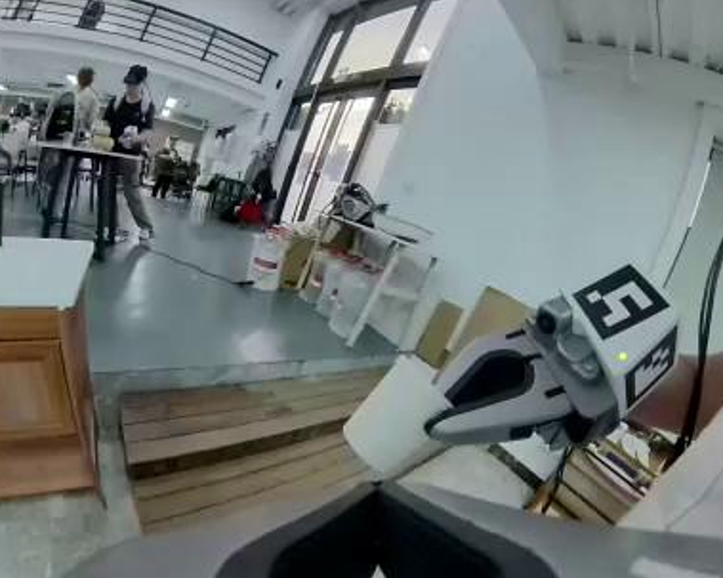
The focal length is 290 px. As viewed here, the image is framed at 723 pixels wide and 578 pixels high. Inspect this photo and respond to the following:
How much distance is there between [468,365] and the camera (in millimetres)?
198

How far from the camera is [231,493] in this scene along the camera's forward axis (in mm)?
807

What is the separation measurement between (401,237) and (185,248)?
6.814 ft

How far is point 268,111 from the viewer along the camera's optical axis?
516.8 cm

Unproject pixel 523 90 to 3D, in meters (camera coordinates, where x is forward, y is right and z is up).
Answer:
(1.885, 1.189, 1.585)

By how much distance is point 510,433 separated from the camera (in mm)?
157

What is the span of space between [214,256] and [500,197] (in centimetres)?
254.8

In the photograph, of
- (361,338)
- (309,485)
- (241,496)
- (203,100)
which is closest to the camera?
(241,496)

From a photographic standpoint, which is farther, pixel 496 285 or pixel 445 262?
pixel 445 262

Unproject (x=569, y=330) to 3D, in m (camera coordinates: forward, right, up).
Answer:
(0.165, 0.139, -0.024)

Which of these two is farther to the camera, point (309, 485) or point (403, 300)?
point (403, 300)

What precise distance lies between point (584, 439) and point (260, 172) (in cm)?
519.9

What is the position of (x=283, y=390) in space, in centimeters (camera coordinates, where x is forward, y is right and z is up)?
(134.2, -39.3, -48.8)

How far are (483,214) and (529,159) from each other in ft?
1.69

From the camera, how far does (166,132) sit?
5.50m

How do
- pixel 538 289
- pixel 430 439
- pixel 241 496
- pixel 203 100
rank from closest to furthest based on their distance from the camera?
pixel 430 439 < pixel 241 496 < pixel 538 289 < pixel 203 100

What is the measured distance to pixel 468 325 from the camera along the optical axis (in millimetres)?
1941

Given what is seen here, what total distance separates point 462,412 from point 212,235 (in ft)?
12.91

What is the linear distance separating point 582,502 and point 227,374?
7.007ft

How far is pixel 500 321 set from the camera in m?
1.77

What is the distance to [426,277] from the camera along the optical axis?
1.97 meters

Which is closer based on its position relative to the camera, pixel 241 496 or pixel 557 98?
pixel 241 496

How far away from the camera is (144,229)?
2.49 meters
